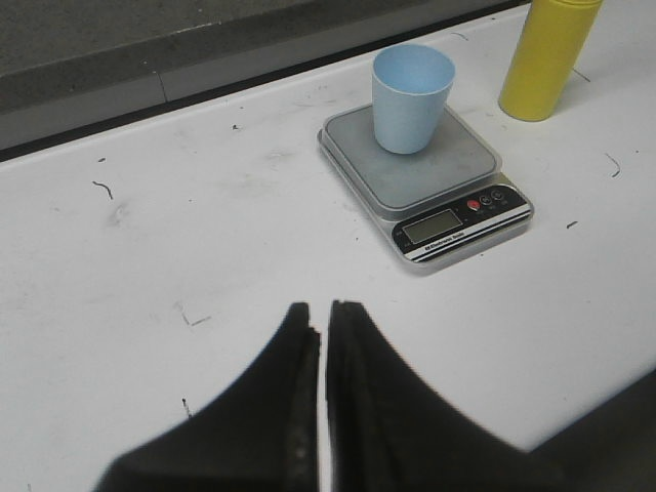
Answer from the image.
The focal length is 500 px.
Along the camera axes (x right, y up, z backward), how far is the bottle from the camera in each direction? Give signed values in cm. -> (22.5, 19.4, -50.0)
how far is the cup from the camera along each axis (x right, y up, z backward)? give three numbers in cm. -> (8.2, 14.4, -48.6)
